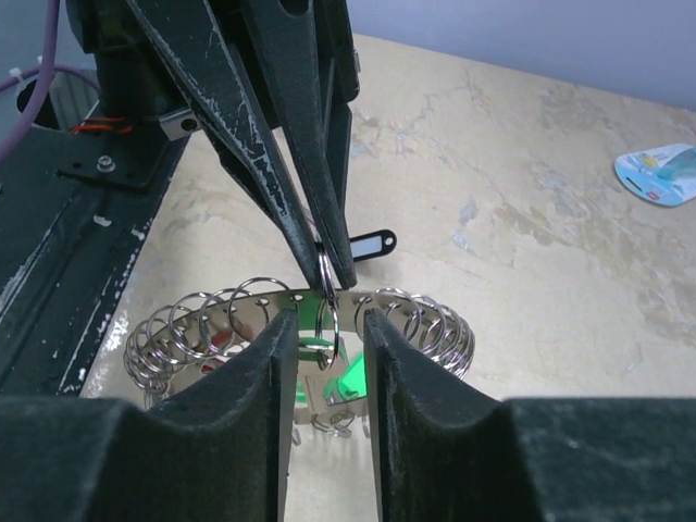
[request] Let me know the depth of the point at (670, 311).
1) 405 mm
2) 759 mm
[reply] 1
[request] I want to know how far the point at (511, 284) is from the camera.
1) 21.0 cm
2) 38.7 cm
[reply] 2
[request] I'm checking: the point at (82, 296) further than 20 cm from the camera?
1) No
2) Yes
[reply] 2
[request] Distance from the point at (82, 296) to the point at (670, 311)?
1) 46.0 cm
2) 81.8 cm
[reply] 1
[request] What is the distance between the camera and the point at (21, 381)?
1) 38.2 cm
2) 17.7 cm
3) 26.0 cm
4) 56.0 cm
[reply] 3
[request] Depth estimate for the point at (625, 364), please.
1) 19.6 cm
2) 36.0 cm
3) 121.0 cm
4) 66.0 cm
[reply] 2
